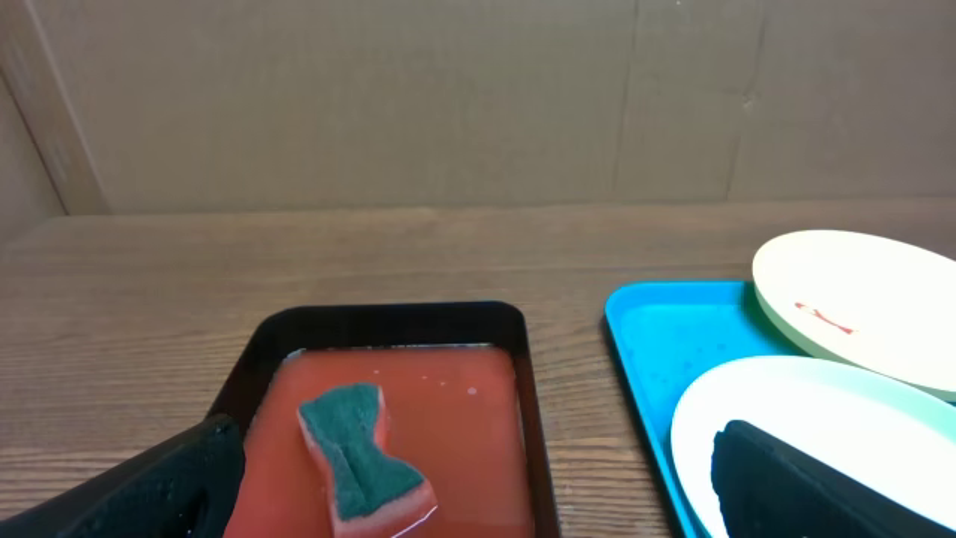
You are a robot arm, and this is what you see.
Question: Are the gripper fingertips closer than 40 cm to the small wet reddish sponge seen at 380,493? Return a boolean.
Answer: true

